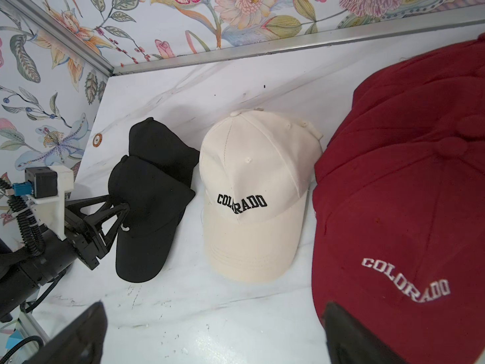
<question>Is the black cap located at 158,198 left or right of the robot hand? Tell me briefly.</question>
<answer>Hmm, left.</answer>
<question>Looking down the gripper's axis, how far ahead of the tips is the black cap located at 158,198? Roughly is fine. Answer in a sentence.</question>
<answer>That'd be 30 cm.</answer>
